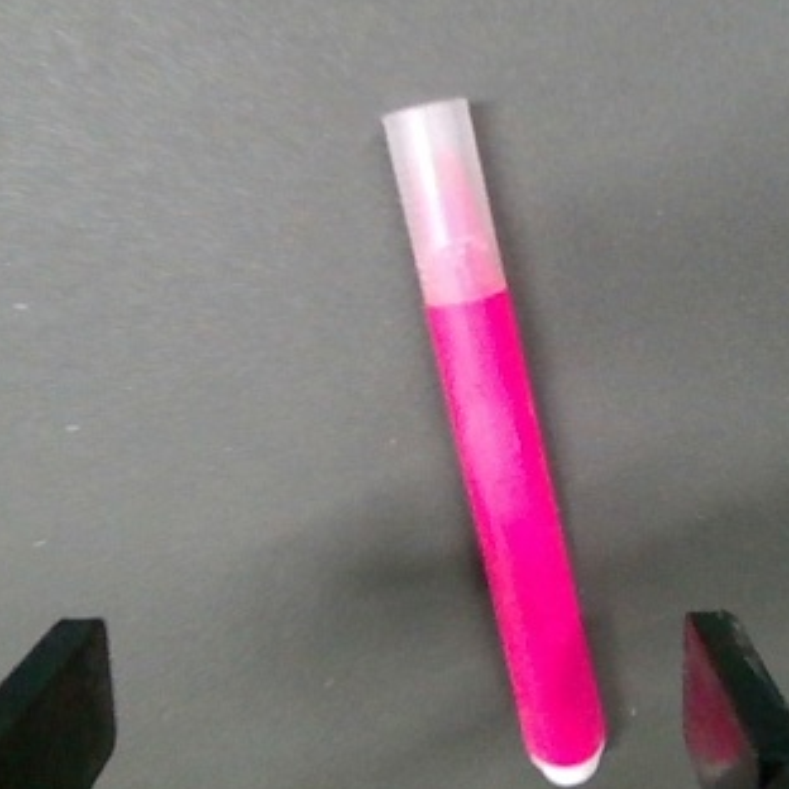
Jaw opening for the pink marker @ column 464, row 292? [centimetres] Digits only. 1.6
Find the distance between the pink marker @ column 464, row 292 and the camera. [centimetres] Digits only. 18.2
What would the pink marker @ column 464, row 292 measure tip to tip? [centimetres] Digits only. 13.5
